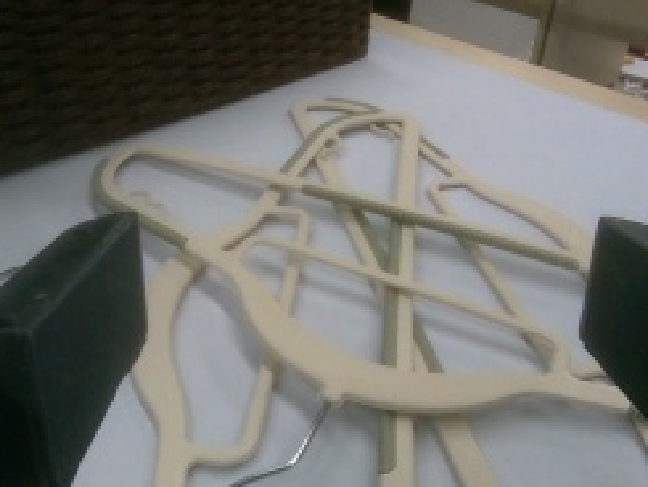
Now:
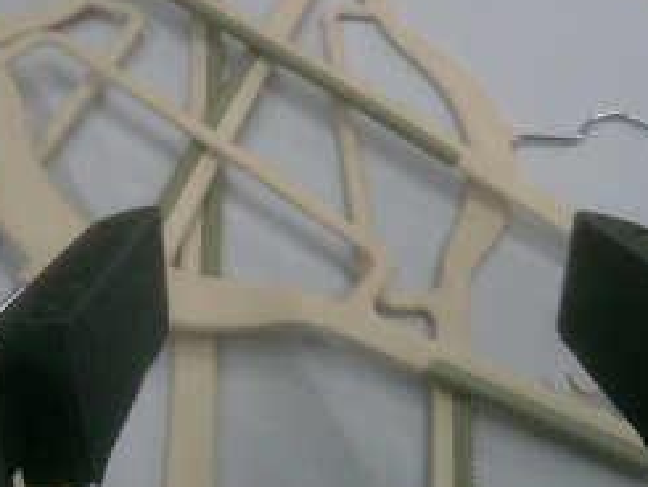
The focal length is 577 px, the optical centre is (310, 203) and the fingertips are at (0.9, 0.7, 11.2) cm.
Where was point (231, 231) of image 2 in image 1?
[439, 348]
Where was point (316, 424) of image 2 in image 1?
[566, 468]
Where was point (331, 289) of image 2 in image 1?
[530, 370]
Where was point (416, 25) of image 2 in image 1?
[495, 182]
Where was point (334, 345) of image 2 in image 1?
[548, 412]
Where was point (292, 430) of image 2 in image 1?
[550, 475]
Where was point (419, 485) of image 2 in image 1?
out of view
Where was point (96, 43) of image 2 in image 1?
[283, 238]
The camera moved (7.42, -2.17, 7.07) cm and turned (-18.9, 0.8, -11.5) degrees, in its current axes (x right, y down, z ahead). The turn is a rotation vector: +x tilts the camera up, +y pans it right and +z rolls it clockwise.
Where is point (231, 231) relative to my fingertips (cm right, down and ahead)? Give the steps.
Match in image 1: (439, 348)
Lens distortion: small
With the camera's turn undone = (439, 348) rotated by (18.9, -0.8, 11.5) degrees = (415, 177)
Shift in x = 415 - 231 = 184 px
Pixels from centre = 415 - 310 = 105 px
Depth = (focal length × move right - pixels from centre × move ahead) / shift = (577 × 7.42 - 105 × 7.07) / 184 = (4281.34 - 742.35) / 184 = 3538.99 / 184 = 19.2 cm
Right of the camera = (x - centre x) × depth / focal length = (231 - 310) × 19.2 / 577 = -2.6 cm
Down from the camera = (y - centre y) × depth / focal length = (231 - 203) × 19.2 / 577 = 0.9 cm
Offset = (right, down, depth) - fingertips = (-2.6, 0.9, 19.2) - (0.9, 0.7, 11.2) = (-3.5, 0.2, 8.0) cm
Is that point where the fingertips would close? no
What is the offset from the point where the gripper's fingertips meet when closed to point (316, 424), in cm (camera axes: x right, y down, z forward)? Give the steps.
Match in image 1: (566, 468)
Lens distortion: small
With the camera's turn undone = (566, 468) rotated by (18.9, -0.8, 11.5) degrees = (498, 300)
Shift in x = 498 - 316 = 182 px
Pixels from centre = 498 - 310 = 188 px
Depth = (focal length × move right - pixels from centre × move ahead) / shift = (577 × 7.42 - 188 × 7.07) / 182 = (4281.34 - 1329.16) / 182 = 2952.18 / 182 = 16.2 cm
Right of the camera = (x - centre x) × depth / focal length = (316 - 310) × 16.2 / 577 = 0.2 cm
Down from the camera = (y - centre y) × depth / focal length = (424 - 203) × 16.2 / 577 = 6.2 cm
Offset = (right, down, depth) - fingertips = (0.2, 6.2, 16.2) - (0.9, 0.7, 11.2) = (-0.7, 5.5, 5.0) cm
Is that point where the fingertips would close? no
